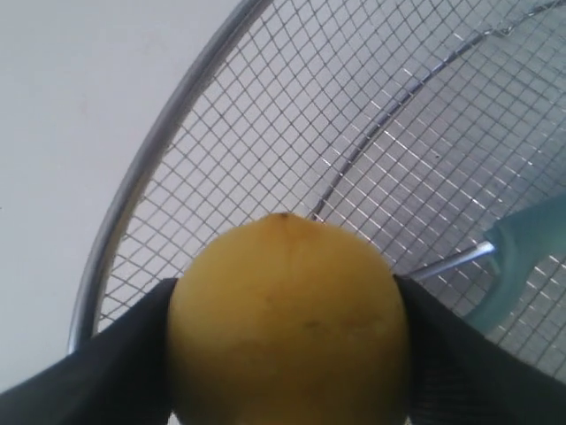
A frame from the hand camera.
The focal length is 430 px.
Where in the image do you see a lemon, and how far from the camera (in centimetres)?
(x=288, y=327), 8.2cm
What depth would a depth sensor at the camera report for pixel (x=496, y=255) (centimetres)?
16.2cm or so.
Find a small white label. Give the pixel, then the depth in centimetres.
I can't answer that: there isn't a small white label in the photo.
